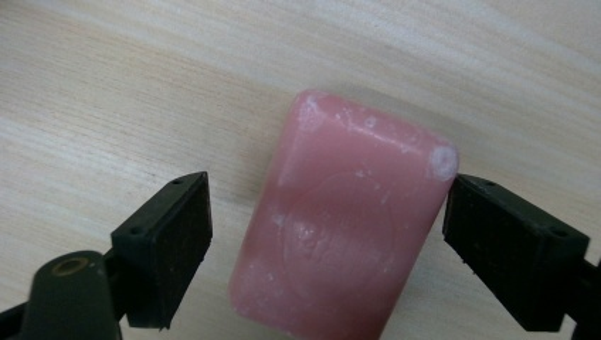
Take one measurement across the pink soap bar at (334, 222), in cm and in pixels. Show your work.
Physical size ≈ 4.3 cm
Edge pixels: (262, 193), (417, 255)
Apparent size = sqrt((417 - 262)^2 + (255 - 193)^2) = 167 px
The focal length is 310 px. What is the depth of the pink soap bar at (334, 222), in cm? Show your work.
Depth = focal length * physical size / apparent size = 310 * 4.3 / 167 = 8.0 cm
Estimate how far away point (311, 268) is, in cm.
8.0
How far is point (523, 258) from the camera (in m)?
0.065
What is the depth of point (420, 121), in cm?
11.3
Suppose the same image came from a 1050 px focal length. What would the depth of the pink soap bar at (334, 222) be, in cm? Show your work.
Depth = focal length * physical size / apparent size = 1050 * 4.3 / 167 = 27.0 cm
